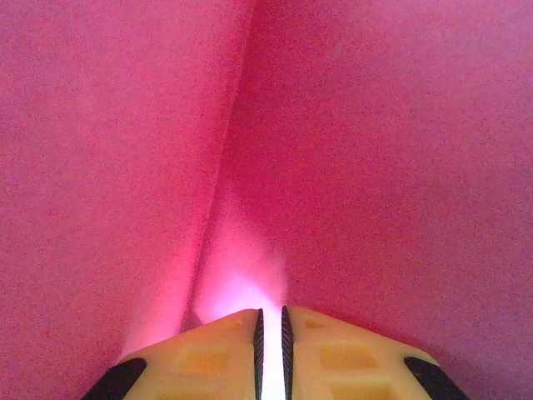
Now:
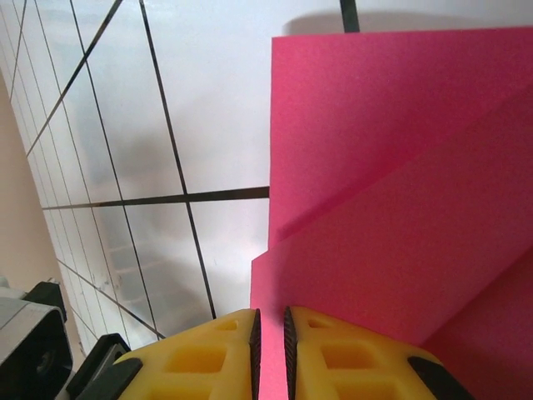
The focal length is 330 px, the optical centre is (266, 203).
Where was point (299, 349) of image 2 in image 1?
on the gripper
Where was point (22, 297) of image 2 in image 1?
out of view
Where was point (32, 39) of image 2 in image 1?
out of view
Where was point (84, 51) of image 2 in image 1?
out of view
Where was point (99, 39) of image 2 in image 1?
out of view
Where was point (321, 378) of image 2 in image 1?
on the gripper
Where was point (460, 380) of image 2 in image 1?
on the gripper
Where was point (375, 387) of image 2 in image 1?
on the gripper
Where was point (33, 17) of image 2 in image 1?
out of view
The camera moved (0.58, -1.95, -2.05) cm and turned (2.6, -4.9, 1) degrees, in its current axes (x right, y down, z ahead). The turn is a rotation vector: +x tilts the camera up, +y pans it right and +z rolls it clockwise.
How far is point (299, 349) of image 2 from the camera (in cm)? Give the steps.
Same point in image 1: it moves with the camera, so can't triangulate
Depth by eye: about 6.9 cm
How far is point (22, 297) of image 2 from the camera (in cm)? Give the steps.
Same point in image 1: out of view, so can't triangulate
Depth by eye: about 12.5 cm
